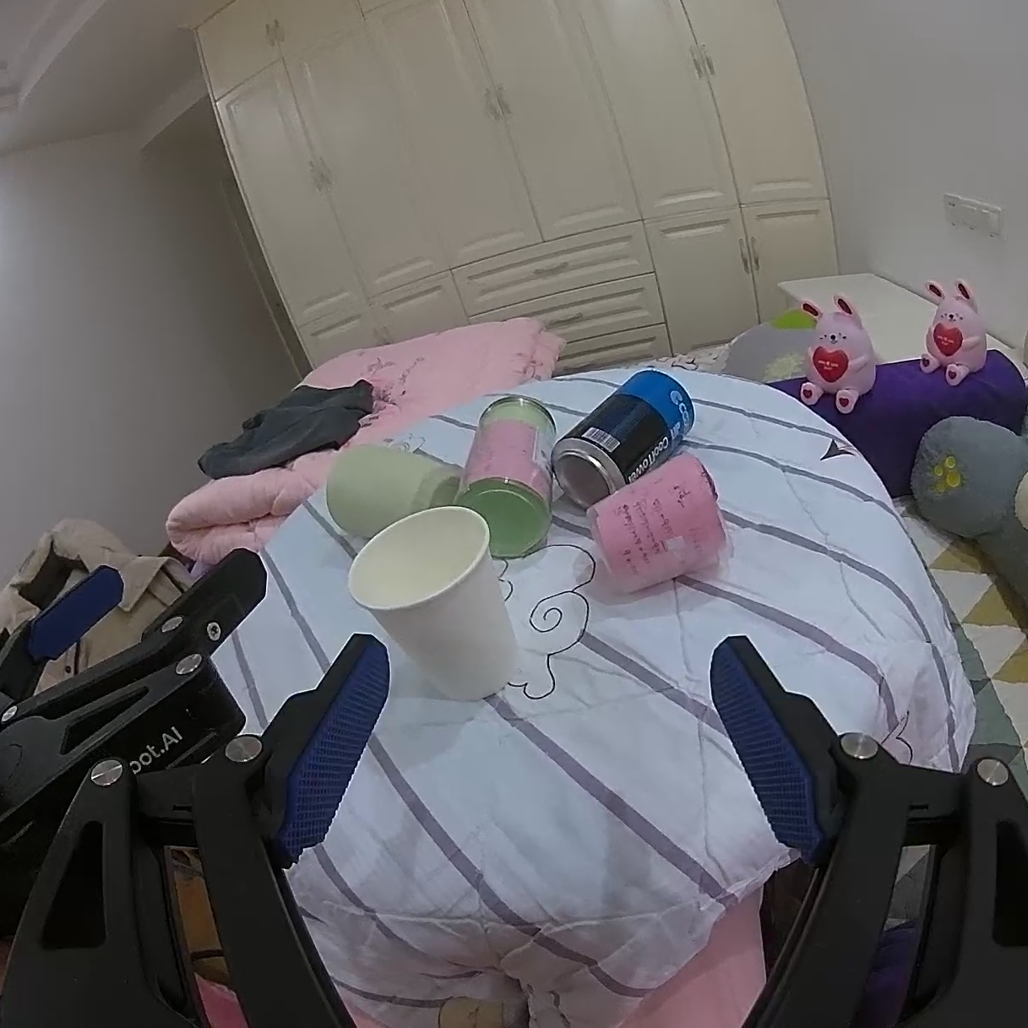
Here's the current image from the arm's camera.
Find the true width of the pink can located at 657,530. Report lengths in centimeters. Approximately 6.7 cm.
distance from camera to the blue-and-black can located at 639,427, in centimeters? Looks like 35.9 cm.
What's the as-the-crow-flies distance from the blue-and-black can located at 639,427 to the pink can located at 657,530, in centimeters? The distance is about 11.3 cm.
